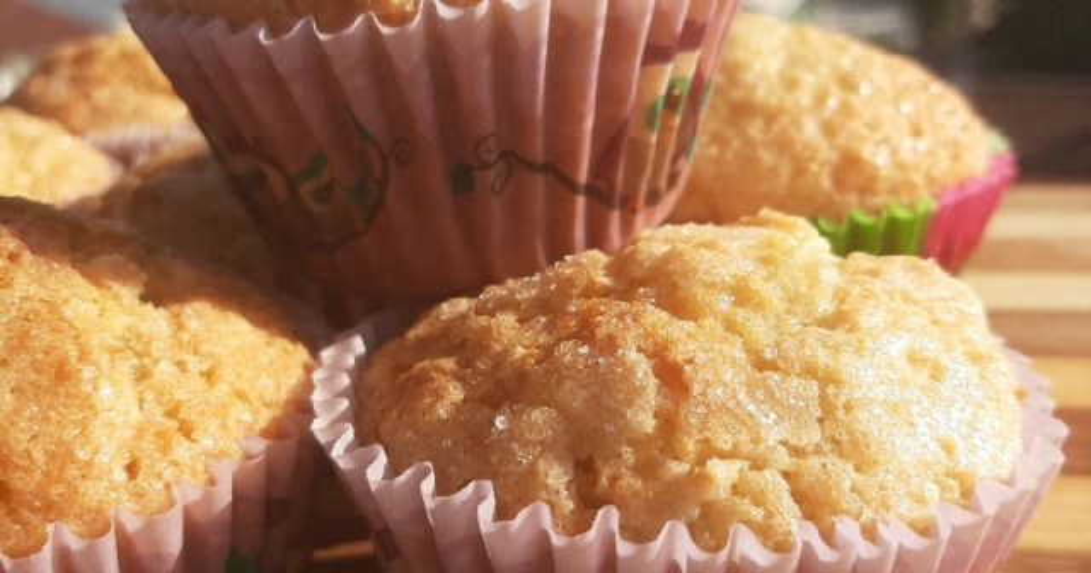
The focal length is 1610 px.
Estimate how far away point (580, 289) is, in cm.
18.9
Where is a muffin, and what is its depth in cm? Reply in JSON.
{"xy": [846, 144], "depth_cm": 23.8}
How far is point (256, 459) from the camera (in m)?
0.18
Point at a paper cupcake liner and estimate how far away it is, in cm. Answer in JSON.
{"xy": [928, 220], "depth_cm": 24.0}
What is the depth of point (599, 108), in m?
0.21
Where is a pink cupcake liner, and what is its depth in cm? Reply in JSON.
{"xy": [142, 140], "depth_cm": 28.6}
